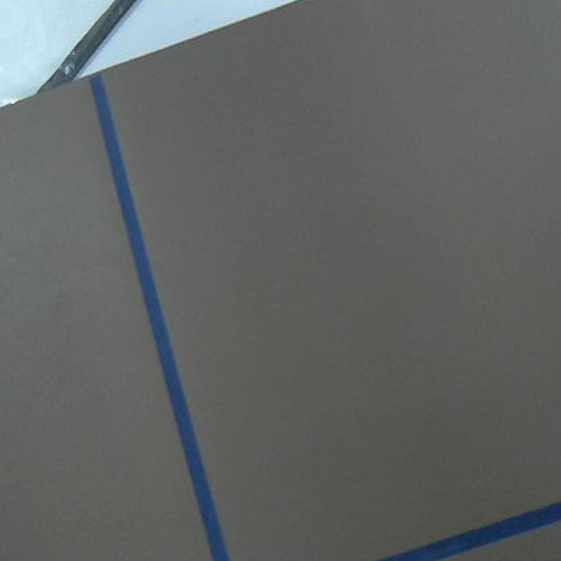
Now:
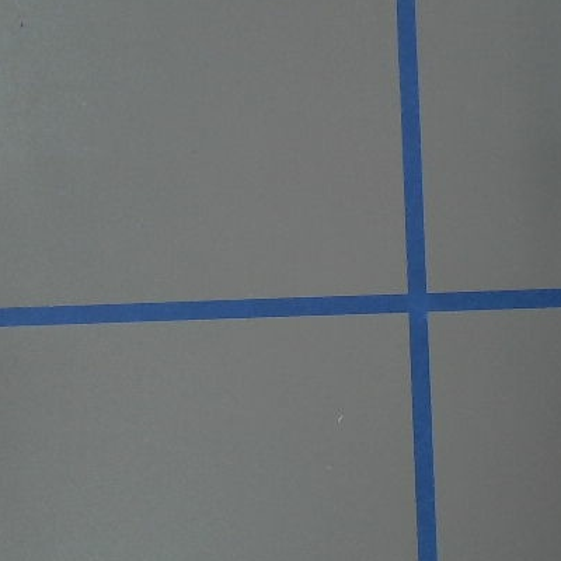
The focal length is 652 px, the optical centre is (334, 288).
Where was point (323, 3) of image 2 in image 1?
[110, 379]
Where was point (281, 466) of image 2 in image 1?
out of view
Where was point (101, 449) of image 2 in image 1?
out of view
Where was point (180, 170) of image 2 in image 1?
[22, 548]
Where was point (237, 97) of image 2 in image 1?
[57, 473]
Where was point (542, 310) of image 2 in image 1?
out of view
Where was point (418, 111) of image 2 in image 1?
[200, 445]
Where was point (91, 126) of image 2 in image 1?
out of view
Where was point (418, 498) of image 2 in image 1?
out of view
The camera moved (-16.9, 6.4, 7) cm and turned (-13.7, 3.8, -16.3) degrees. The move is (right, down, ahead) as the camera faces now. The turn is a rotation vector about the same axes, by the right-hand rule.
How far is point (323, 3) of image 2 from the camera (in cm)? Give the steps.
Same point in image 1: (110, 379)
Lens distortion: small
Corrected for the turn = (110, 379) rotated by (13.7, -3.8, 16.3) degrees = (64, 149)
Disparity in x = 64 - 323 = -259 px
Pixels from centre = 64 - 334 = -270 px
Depth = (focal length × move right - pixels from centre × move ahead) / disparity = (652 × (-16.9) - (-270) × 7) / (-259) = (-11018.8 - (-1890)) / (-259) = -9128.8 / (-259) = 35.2 cm
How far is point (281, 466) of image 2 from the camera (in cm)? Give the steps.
Same point in image 1: out of view, so can't triangulate
Estimated depth ≈ 34.7 cm
